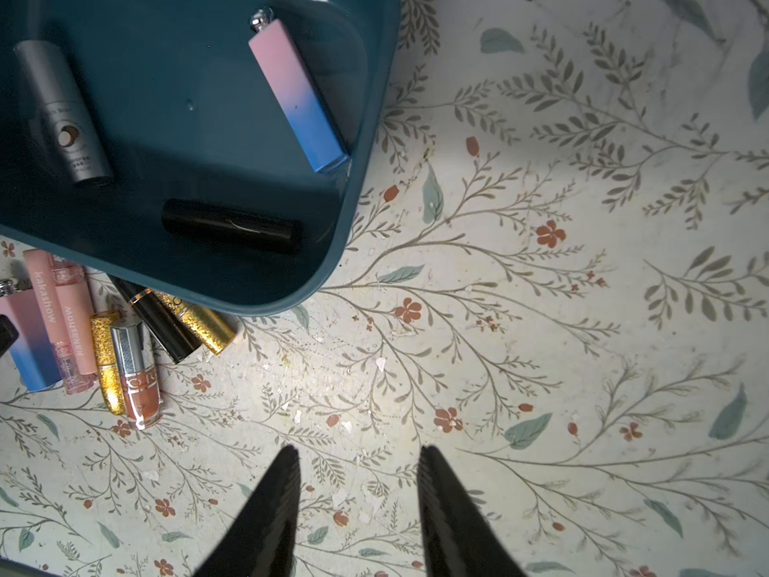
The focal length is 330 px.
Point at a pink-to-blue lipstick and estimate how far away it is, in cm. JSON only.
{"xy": [272, 44], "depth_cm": 16.0}
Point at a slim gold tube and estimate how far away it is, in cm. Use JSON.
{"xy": [111, 386], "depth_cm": 23.7}
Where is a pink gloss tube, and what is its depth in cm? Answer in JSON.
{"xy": [78, 384], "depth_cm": 24.5}
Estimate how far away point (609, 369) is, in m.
0.196
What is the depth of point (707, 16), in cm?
15.4
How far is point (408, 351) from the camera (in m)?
0.214
